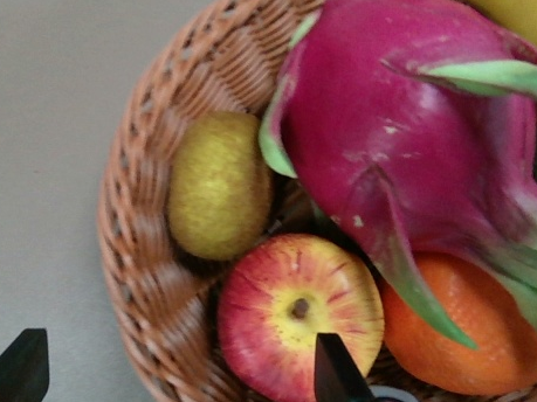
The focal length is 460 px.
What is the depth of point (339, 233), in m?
0.214
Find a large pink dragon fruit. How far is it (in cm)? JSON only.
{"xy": [400, 118], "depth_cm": 16.0}
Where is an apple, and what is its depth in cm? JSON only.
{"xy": [296, 288], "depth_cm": 18.9}
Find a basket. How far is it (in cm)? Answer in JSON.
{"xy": [221, 62], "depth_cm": 22.3}
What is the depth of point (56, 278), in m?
0.260
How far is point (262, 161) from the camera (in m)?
0.200
